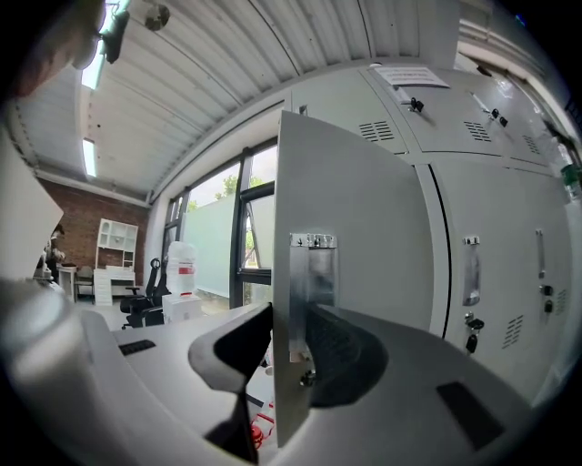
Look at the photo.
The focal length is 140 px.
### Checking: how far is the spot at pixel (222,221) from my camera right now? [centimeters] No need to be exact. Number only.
161

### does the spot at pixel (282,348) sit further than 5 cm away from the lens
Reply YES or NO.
YES

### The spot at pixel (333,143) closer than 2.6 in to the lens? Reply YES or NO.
NO

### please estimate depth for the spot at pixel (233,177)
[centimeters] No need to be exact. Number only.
167

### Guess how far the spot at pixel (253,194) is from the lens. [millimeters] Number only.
1338

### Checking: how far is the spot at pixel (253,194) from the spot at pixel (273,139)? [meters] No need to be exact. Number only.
0.73

